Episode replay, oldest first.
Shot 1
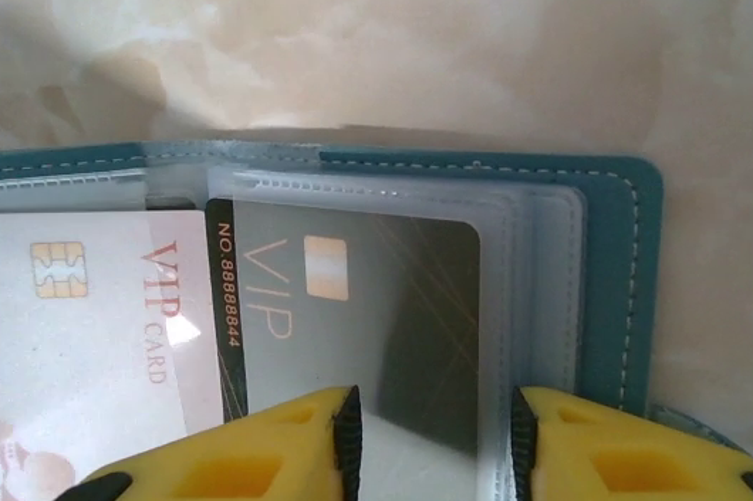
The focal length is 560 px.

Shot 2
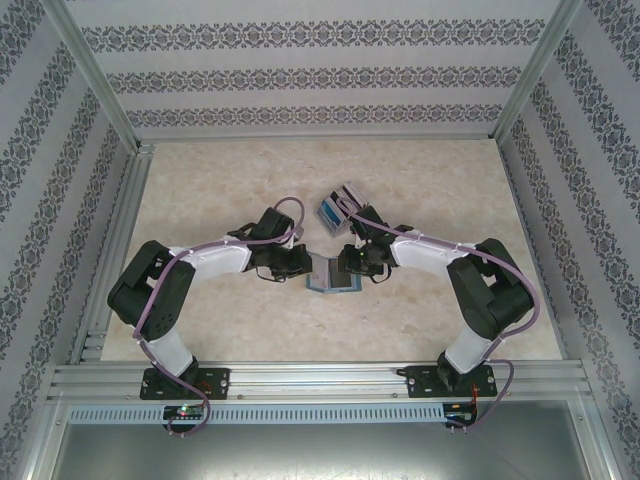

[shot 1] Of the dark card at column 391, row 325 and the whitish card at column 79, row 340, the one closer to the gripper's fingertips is the dark card.
